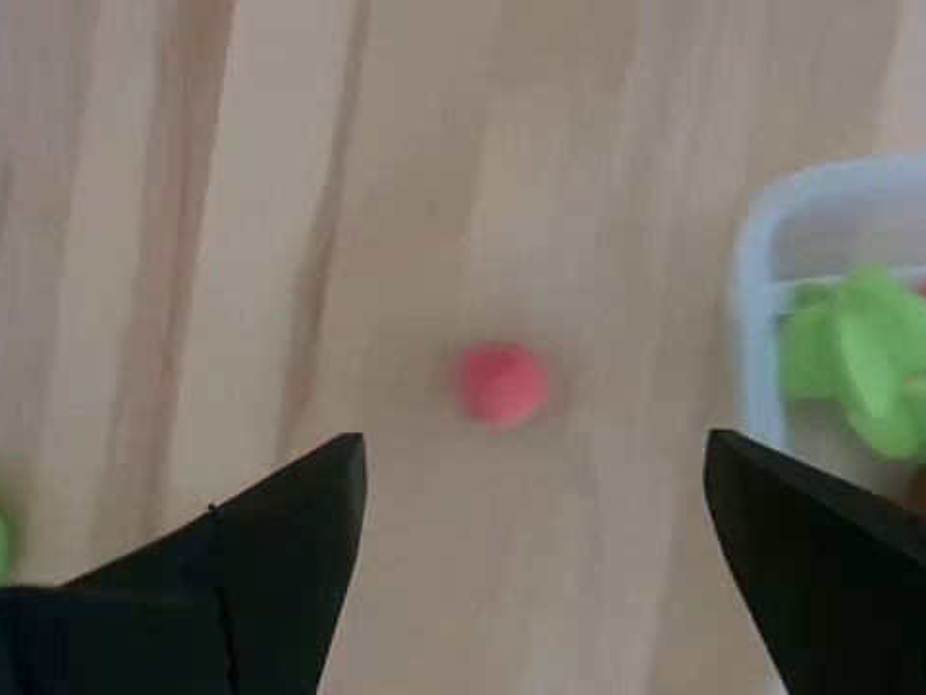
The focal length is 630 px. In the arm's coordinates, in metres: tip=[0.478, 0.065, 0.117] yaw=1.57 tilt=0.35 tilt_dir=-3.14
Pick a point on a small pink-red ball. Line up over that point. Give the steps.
Small pink-red ball: pixel (498, 383)
Spot straight below the gripper: (504, 406)
Gap right in the image ~ -0.002 m
Gap up in the image ~ 0.007 m
Image right, in the arm's axes = (cos(yaw), sin(yaw)) = (cos(1.57), sin(1.57)) = (0.001, 1.000)
Image up, in the arm's axes = (-sin(yaw), cos(yaw)) = (-1.000, 0.001)
Move = gap right * image right + gap up * image up = -0.002 * (0.001, 1.000) + 0.007 * (-1.000, 0.001) = (-0.007, -0.002) m
Target = tip + move = (0.478, 0.065) + (-0.007, -0.002) = (0.471, 0.063) m
Distance to move = sqrt((-0.007)**2 + (-0.002)**2) = 0.007 m
Lined up before the move (within 0.02 m)? 0.007 < 0.02, so yes
